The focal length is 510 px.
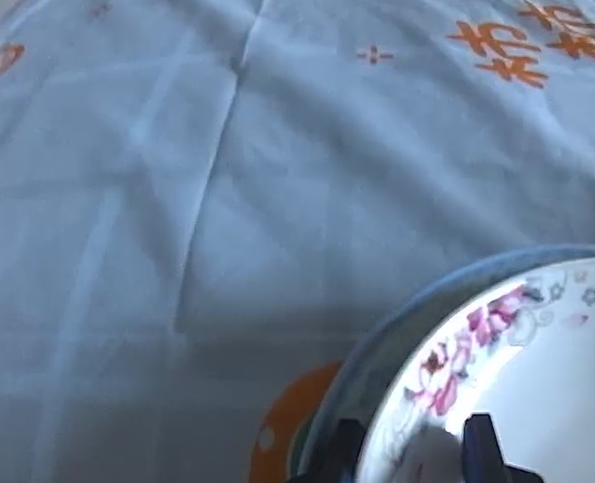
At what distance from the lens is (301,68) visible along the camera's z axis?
277 millimetres

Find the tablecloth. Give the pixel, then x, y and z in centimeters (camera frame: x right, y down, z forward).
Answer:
(182,136), at (-5.9, -5.3, 24.8)

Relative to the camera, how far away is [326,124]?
0.796ft

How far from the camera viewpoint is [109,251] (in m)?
0.21

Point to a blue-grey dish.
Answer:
(397, 327)

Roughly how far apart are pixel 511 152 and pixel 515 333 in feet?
0.39

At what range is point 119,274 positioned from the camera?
198 mm

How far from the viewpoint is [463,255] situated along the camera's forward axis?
0.614ft

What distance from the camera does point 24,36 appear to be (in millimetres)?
372

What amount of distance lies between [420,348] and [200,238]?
0.379ft

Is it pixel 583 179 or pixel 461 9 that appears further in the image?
pixel 461 9

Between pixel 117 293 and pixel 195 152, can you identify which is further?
pixel 195 152

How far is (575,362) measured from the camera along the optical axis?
139mm

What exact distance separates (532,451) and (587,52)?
280 mm

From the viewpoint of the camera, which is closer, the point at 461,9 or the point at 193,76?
the point at 193,76

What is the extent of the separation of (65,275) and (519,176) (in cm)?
20.3

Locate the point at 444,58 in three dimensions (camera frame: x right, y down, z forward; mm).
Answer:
(81, -110, 276)

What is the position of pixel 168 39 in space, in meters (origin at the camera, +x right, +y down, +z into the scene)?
(-0.093, -0.137, 0.319)

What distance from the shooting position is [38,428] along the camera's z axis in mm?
160
